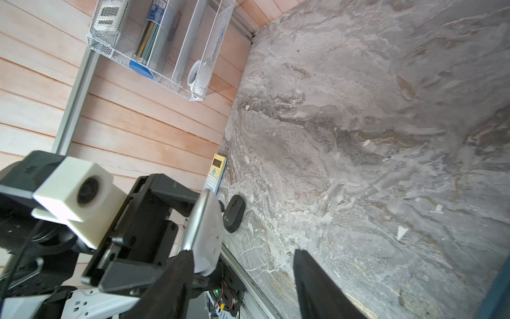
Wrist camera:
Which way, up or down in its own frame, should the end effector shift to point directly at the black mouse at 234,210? down
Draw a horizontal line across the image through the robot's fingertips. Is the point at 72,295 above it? no
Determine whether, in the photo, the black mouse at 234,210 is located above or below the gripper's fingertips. above
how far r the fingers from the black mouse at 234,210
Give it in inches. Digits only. 15.8
